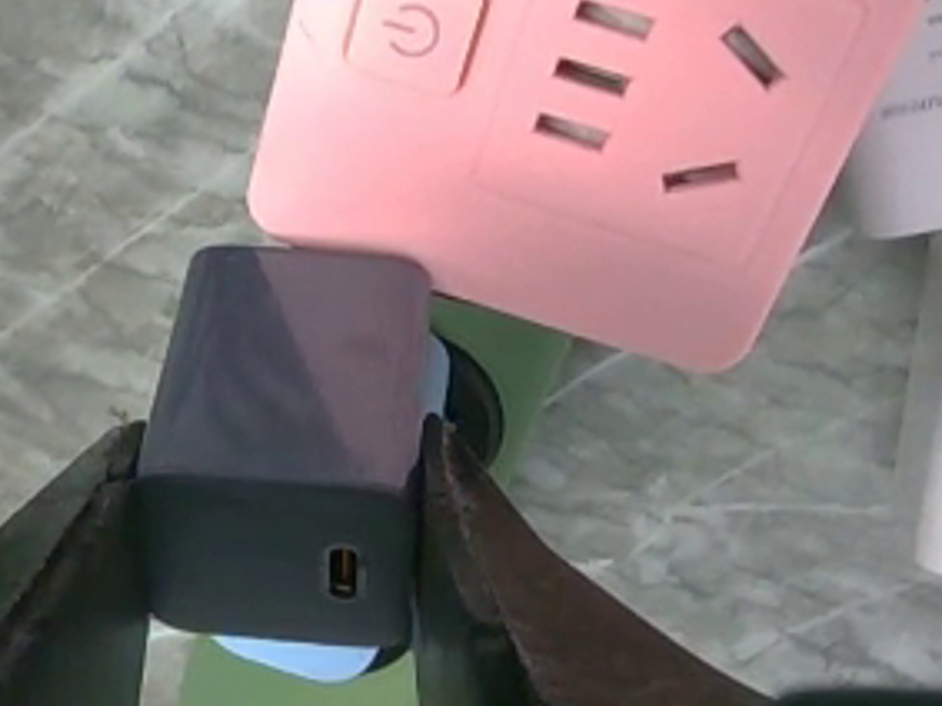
<question>Turn this photo 90° to the right: does the pink cube at 604,51 end up below or above the dark grey charger?
Options: above | below</question>
<answer>below</answer>
<question>If the robot grabbed the dark grey charger when it meant to grab the pink cube at 604,51, did it err to the left or right?
Options: left | right</question>
<answer>left</answer>
